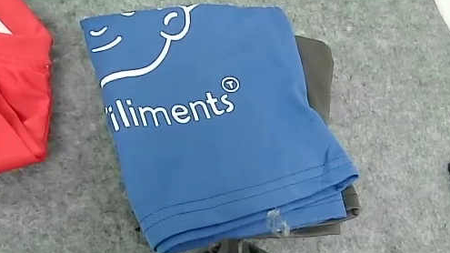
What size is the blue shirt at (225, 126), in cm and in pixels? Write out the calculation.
Physical span ≈ 16.9 cm
Opposite edges: (197, 4), (251, 236)
Span in the image = √((251 - 197)² + (236 - 4)²) = 238 px
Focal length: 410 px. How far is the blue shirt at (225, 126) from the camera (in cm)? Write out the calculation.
Depth = focal length × physical span / span in the image = 410 × 16.9 / 238 = 29.1 cm
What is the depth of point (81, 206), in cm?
25.6
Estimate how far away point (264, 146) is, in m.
0.277
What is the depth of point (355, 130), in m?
0.374
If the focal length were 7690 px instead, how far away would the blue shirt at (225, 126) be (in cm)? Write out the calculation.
Depth = focal length × physical span / span in the image = 7690 × 16.9 / 238 = 546.1 cm
